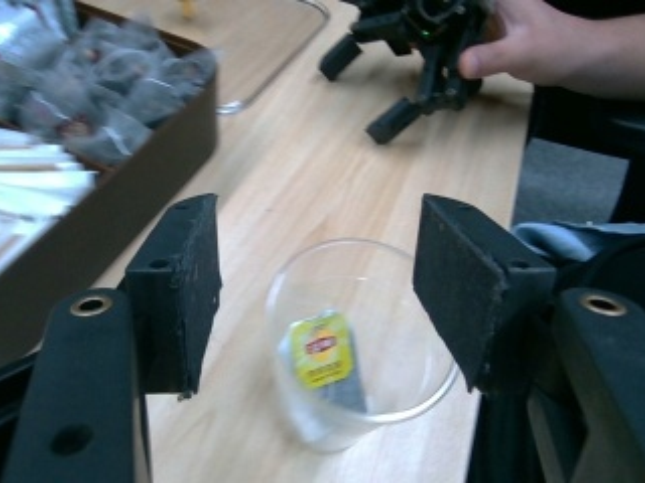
Query: I'd like the distance from the camera to the surface at column 319, row 355.
Result: Roughly 0.201 meters from the viewpoint.
Query: Camera-to-surface at column 549, row 228 range?
Result: Its depth is about 0.396 meters.
Query: distance from camera to the surface at column 629, row 121?
Result: The camera is 0.385 meters from the surface at column 629, row 121.
Query: What is the depth value of the surface at column 470, row 99?
Result: Around 0.434 meters.
